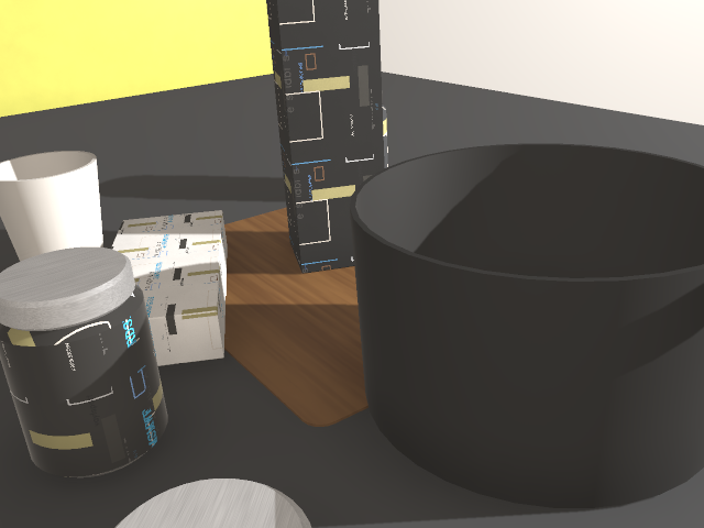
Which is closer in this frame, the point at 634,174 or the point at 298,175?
the point at 634,174

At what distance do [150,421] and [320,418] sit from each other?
91 mm

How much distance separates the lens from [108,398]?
12.94 inches

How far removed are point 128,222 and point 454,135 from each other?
497 mm

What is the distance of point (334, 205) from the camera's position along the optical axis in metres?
0.534

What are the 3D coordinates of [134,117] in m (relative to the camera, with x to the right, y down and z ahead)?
(-0.368, -0.248, 1.158)

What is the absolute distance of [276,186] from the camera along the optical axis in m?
0.768

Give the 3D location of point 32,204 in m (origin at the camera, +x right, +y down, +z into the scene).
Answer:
(-0.232, -0.044, 0.496)

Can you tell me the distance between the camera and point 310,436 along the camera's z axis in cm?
36.8

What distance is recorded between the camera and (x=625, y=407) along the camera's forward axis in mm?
286

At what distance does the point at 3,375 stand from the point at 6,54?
37.78 inches

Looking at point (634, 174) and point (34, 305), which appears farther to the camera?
point (634, 174)

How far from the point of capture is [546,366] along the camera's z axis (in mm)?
280

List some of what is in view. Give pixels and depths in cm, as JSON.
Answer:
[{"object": "box", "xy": [180, 282], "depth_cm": 46.7}, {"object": "jar", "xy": [78, 360], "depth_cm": 31.5}, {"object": "cup", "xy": [47, 201], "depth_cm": 49.8}, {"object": "pot", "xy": [561, 348], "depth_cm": 27.4}]

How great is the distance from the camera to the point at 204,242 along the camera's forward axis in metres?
0.530

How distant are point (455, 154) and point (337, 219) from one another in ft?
0.439

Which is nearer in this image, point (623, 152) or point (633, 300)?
point (633, 300)

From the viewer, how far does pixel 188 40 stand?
1.374 m
